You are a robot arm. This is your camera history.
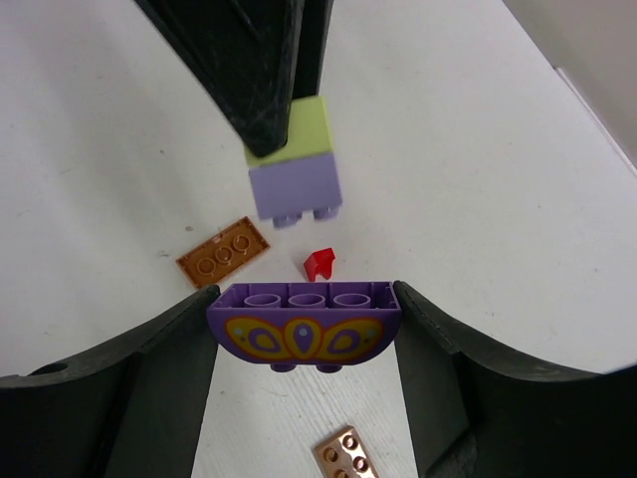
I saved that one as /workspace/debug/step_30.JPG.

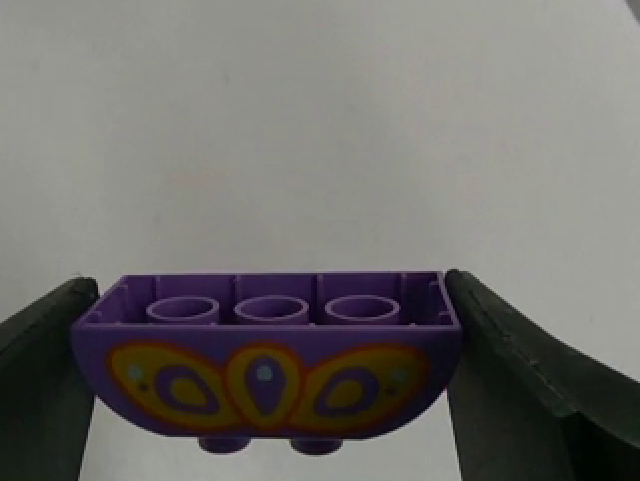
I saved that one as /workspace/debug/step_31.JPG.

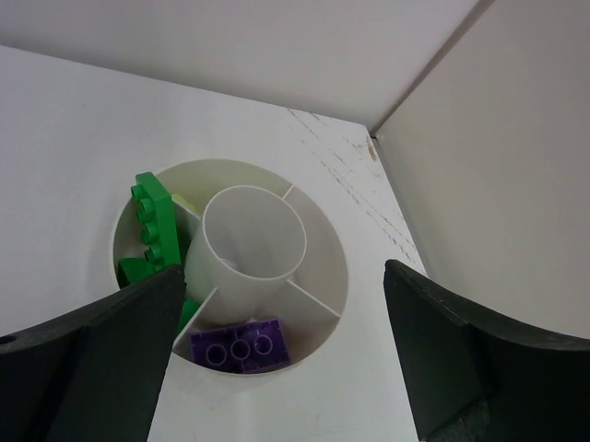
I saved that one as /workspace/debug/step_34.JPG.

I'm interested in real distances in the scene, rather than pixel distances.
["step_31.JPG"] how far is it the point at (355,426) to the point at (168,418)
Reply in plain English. Close to 3.1 cm.
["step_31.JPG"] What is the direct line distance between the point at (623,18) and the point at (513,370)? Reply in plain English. I get 45.0 cm.
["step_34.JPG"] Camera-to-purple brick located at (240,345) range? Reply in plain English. Somewhere near 23.5 cm.
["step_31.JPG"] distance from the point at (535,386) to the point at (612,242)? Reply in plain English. Straight line: 36.6 cm.
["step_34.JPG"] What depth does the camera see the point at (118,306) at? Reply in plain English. 9.8 cm, roughly.
